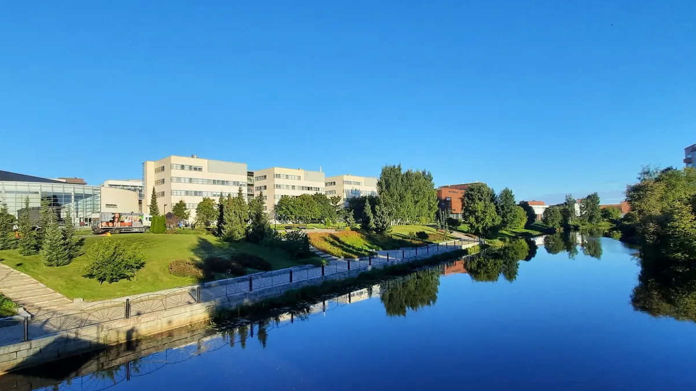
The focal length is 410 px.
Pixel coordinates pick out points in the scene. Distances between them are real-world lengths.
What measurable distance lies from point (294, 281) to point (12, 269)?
14.4 meters

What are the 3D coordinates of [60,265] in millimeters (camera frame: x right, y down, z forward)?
(-15096, 3674, 20143)

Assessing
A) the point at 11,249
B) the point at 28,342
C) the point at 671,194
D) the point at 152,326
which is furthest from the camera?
the point at 671,194

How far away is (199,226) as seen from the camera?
45449 mm

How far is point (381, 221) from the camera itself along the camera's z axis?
55.1 m

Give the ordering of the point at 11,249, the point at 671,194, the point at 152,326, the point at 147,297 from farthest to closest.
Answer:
the point at 671,194 > the point at 11,249 > the point at 147,297 > the point at 152,326

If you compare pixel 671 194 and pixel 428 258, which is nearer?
pixel 428 258

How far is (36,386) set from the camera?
412 inches

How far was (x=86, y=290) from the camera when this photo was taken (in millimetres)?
17411

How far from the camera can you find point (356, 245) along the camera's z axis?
44601 mm

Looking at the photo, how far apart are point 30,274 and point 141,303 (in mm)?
6036

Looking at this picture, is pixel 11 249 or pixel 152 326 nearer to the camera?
pixel 152 326

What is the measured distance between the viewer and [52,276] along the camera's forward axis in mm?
18271

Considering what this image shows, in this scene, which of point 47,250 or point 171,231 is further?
point 171,231

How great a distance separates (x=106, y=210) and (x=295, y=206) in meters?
32.7

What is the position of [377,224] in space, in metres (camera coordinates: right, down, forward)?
(3.74, 4.02, 55.45)

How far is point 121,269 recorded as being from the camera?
62.8 feet

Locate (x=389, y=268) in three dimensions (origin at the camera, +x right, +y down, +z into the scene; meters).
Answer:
(3.41, 6.25, 35.25)

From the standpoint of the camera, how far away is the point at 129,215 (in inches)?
2201

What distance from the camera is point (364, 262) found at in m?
35.6

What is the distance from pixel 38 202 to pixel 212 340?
49.2m

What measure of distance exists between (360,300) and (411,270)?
46.1ft

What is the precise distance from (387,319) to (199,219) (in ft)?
135
